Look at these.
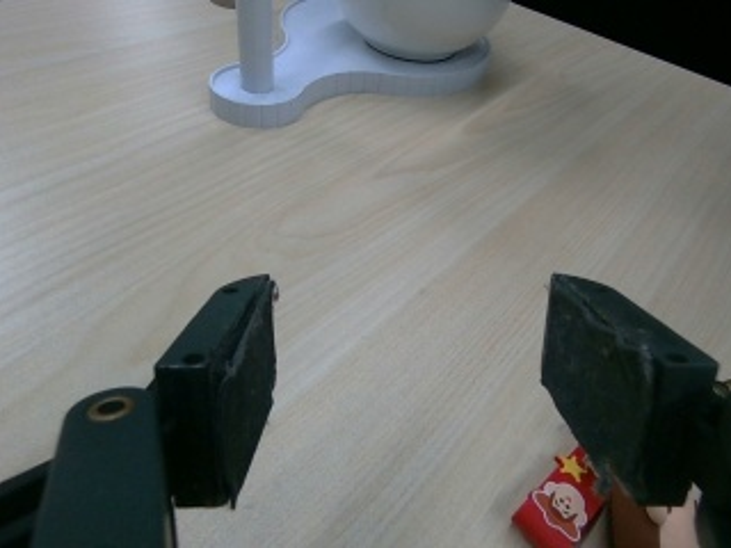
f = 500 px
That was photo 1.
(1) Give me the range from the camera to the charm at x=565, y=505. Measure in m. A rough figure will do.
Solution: 0.15 meters
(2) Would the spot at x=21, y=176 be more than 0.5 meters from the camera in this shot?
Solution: no
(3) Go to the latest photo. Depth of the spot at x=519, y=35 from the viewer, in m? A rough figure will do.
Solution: 0.47 meters
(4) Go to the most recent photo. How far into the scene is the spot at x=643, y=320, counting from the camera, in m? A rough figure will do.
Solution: 0.08 meters
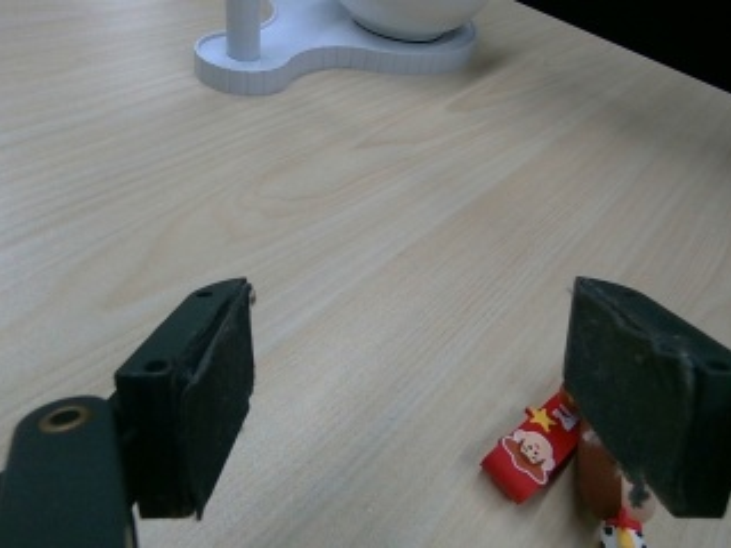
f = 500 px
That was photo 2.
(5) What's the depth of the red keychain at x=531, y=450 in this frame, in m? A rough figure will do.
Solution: 0.15 meters
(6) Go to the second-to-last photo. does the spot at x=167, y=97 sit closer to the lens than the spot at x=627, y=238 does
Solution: no
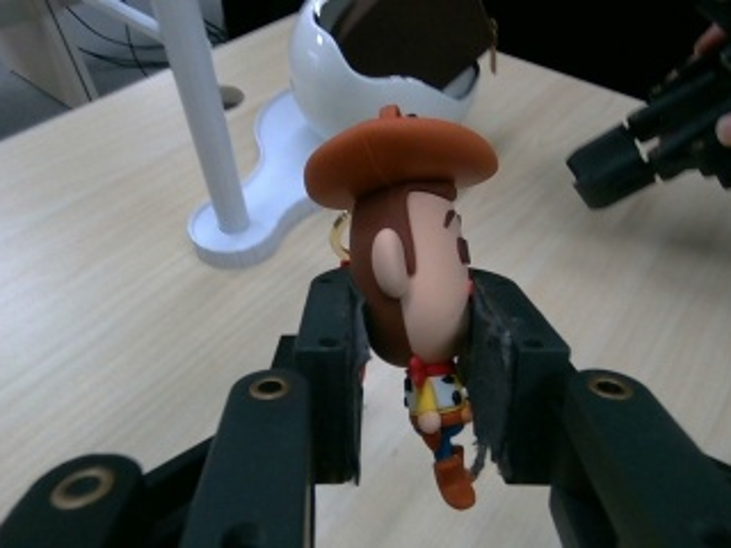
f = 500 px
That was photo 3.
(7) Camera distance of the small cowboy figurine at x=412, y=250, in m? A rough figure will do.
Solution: 0.09 meters
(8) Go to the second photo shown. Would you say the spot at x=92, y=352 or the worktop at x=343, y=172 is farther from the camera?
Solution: the worktop at x=343, y=172
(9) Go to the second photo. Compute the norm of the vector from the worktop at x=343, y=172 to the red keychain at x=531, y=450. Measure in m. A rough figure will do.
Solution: 0.16 meters
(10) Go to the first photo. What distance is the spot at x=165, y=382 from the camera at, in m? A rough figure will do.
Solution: 0.07 meters
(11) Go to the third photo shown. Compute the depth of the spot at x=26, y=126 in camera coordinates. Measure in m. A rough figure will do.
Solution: 1.68 meters
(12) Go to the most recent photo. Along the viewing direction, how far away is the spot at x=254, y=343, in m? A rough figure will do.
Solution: 0.28 meters
